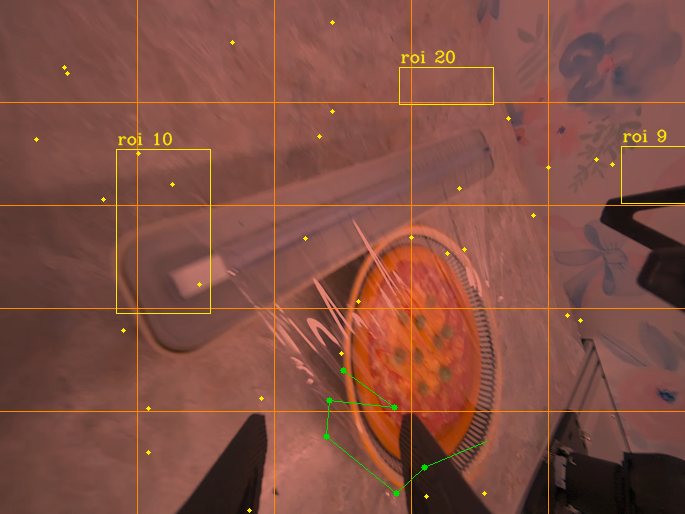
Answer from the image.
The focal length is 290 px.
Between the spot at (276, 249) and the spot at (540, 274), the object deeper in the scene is the spot at (540, 274).
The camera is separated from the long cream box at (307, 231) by 6 inches.
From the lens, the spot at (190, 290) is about 4 inches away.
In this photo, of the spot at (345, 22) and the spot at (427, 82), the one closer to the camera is the spot at (345, 22).
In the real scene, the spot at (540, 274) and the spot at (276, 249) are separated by 21 inches, point to point.
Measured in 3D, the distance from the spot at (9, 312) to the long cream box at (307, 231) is 5 inches.
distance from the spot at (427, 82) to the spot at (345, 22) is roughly 6 inches
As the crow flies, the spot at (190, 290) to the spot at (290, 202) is 3 inches.
